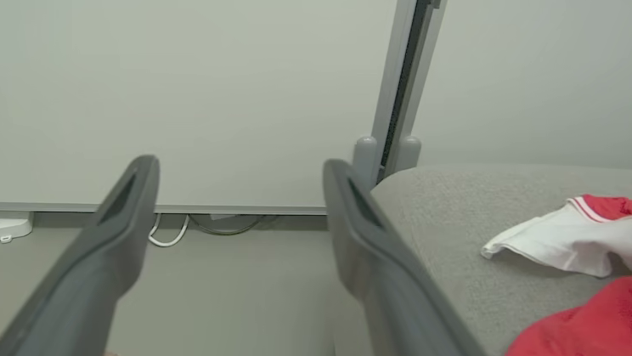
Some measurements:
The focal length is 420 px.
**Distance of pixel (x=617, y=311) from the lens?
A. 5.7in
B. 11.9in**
B.

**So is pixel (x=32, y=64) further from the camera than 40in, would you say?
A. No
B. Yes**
A.

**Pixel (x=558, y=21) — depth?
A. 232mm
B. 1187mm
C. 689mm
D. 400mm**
C.

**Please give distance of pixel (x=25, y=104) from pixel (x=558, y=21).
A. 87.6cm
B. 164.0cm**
A.

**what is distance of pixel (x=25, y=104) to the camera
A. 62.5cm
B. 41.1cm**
A.

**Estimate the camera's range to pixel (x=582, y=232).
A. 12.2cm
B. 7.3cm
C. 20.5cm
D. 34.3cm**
D.

